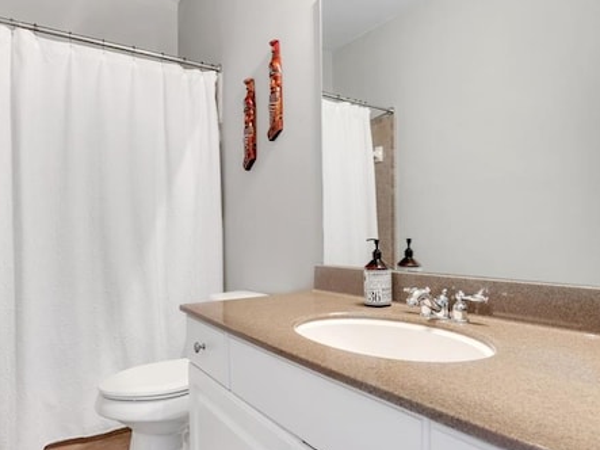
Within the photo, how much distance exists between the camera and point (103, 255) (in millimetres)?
2089

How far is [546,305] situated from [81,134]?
6.78 ft

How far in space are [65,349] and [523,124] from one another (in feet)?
6.81

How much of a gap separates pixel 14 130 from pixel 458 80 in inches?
74.5

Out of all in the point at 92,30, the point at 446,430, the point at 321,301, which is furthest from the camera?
the point at 92,30

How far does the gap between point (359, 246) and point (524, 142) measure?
0.65 meters

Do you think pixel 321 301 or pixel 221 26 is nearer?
pixel 321 301

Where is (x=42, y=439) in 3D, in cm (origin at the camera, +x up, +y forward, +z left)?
(-97, 185, 117)

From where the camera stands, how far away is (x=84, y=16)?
2.77m

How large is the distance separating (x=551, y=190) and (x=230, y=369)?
89 centimetres

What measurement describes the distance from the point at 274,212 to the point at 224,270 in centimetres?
66

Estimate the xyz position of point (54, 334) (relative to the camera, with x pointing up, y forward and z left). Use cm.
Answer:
(-52, 194, 115)

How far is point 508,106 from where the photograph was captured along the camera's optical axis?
104 cm

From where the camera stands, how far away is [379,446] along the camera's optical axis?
631 mm

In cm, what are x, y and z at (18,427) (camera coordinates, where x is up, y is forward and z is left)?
(-90, 180, 124)

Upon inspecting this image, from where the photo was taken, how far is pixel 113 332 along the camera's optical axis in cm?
208

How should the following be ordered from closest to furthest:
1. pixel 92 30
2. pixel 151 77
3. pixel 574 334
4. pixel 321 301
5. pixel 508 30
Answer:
pixel 574 334 → pixel 508 30 → pixel 321 301 → pixel 151 77 → pixel 92 30

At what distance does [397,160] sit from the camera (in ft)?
4.39

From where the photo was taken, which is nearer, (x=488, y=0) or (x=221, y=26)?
(x=488, y=0)

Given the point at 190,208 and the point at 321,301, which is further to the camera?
the point at 190,208

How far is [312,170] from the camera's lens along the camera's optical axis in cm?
170

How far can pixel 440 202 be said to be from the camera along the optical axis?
1.22m

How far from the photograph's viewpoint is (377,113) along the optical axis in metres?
1.42
